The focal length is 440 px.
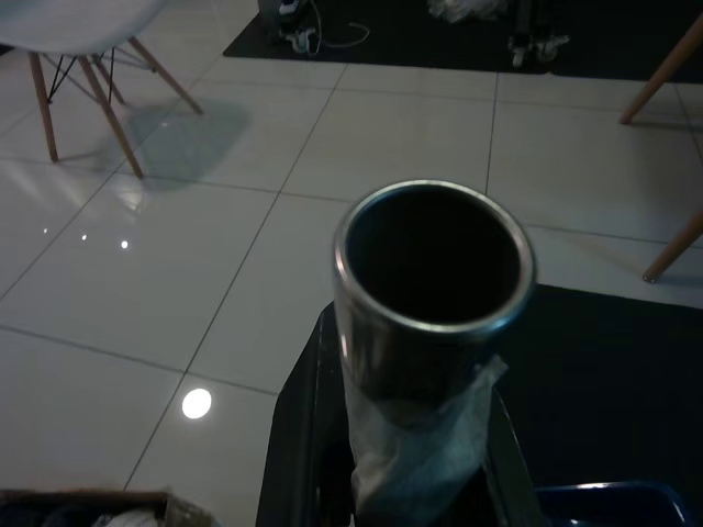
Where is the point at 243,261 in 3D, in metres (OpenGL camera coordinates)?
(-0.250, 0.011, -1.027)

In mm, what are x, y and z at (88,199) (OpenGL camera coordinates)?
(-721, 186, -1203)

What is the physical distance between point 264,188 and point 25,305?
617 millimetres

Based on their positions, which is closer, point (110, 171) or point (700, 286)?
point (700, 286)

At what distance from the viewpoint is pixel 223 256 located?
1.041m

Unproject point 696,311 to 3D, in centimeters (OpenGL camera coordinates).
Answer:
(68.4, -8.8, -86.1)

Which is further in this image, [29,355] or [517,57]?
[517,57]

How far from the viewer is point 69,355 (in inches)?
35.76

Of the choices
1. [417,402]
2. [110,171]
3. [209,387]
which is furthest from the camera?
[110,171]

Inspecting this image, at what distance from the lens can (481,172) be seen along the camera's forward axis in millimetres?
1156

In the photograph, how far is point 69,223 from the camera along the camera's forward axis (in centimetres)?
115.0

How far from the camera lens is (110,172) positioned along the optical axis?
4.160ft

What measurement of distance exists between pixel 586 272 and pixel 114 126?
1215 mm

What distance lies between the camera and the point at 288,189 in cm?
116.7

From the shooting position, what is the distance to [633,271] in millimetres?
932

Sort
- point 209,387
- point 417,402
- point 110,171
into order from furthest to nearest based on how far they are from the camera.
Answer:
point 110,171, point 209,387, point 417,402

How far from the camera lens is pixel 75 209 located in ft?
3.877

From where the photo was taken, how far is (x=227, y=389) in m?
0.847

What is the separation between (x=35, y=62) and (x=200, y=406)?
1.013 m

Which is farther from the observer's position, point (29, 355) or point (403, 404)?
point (29, 355)

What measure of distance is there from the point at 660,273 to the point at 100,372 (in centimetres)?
116.0

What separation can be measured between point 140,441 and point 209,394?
5.61 inches

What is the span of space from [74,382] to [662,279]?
1224 millimetres
